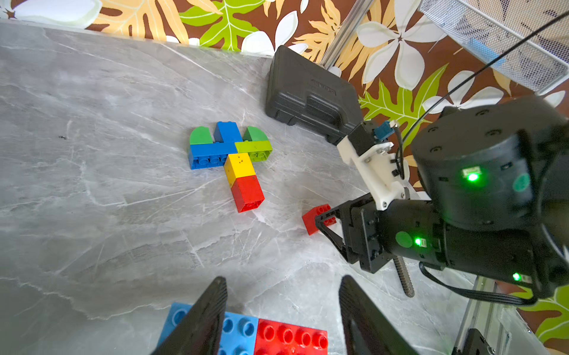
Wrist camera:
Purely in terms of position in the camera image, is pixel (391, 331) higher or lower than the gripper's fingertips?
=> Lower.
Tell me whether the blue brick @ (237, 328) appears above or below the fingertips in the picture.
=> Below.
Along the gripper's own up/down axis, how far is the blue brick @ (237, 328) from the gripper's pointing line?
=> 6.8cm down.
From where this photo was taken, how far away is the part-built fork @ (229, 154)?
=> About 29.4cm.
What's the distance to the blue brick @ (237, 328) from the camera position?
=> About 14.3cm.
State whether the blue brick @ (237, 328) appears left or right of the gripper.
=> Left.
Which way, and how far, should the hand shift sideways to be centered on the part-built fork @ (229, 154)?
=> 7.9cm to the left.
